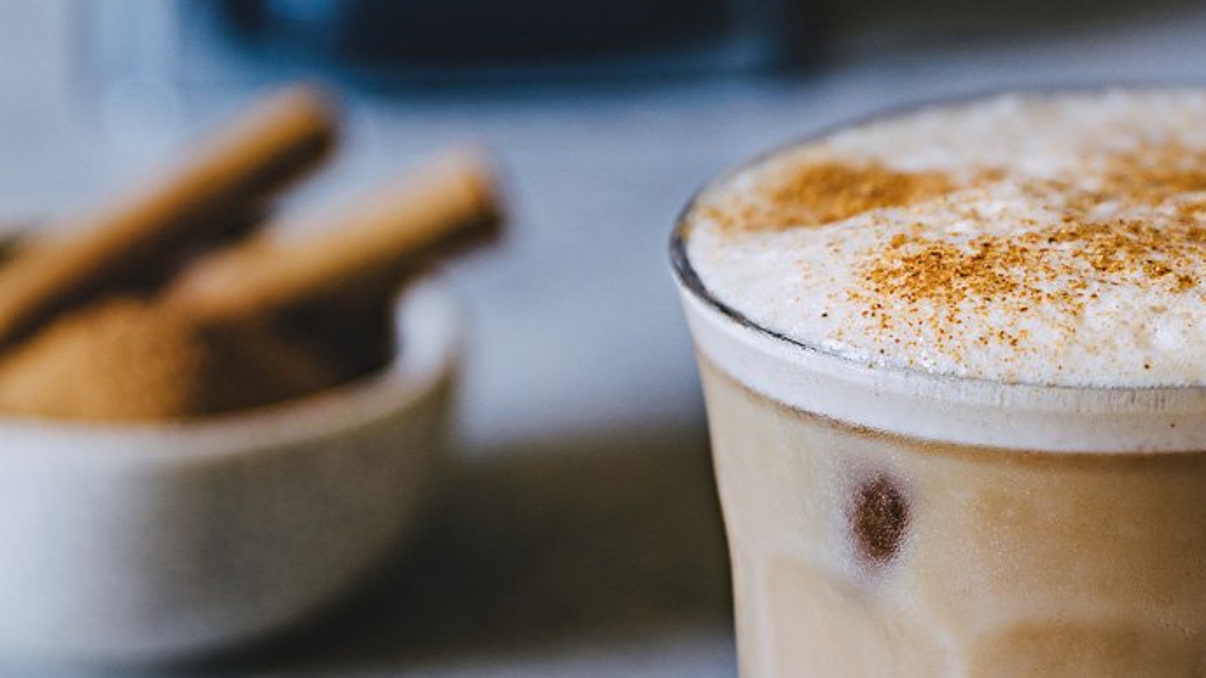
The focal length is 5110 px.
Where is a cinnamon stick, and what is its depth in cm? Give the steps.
Position in the image: (346, 247)
Endpoints: (168, 308), (500, 193)
Span in the image = √((500 - 168)² + (308 - 193)²) = 351 px
Physical span ≈ 4.5 cm
Distance = focal length × physical span / span in the image = 5110 × 4.5 / 351 = 65.5 cm
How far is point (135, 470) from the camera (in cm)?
61.3
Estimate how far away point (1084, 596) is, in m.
0.48
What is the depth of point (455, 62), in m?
0.87
